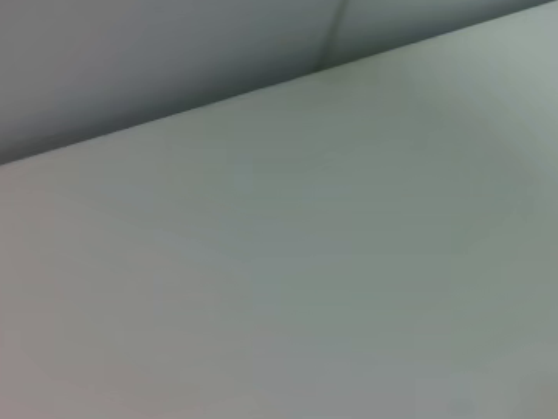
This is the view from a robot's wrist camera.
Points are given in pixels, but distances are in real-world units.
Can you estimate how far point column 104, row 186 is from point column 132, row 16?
80 millimeters

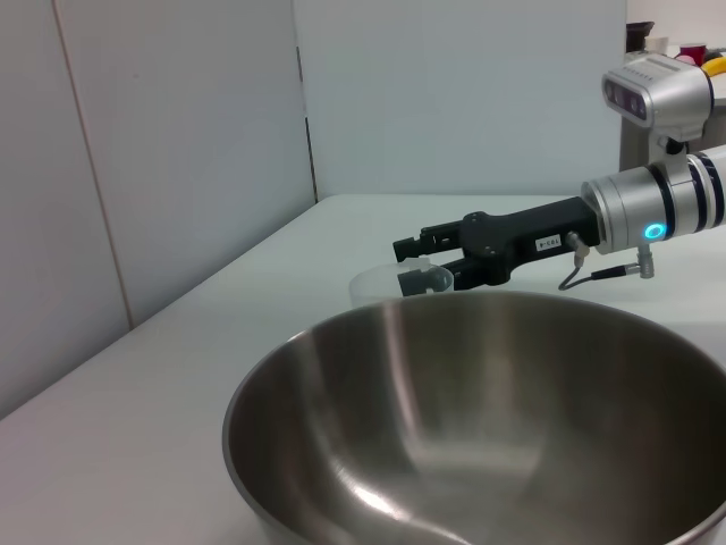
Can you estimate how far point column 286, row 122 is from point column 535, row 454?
603 millimeters

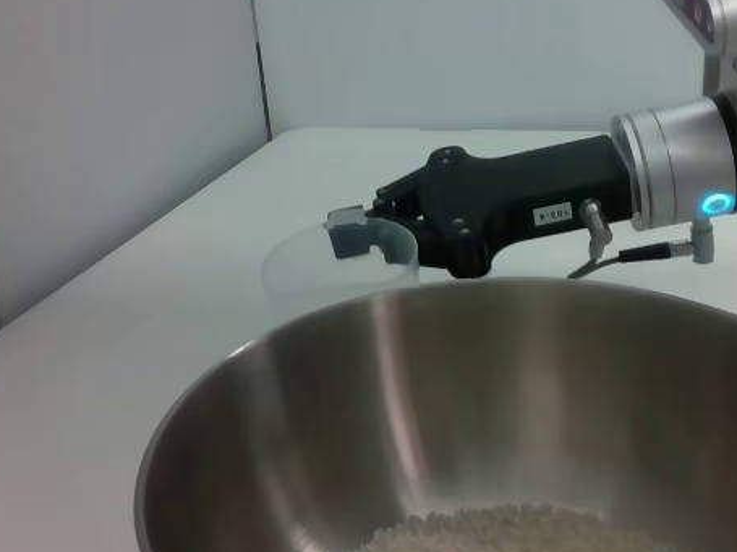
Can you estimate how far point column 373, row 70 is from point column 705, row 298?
436 millimeters

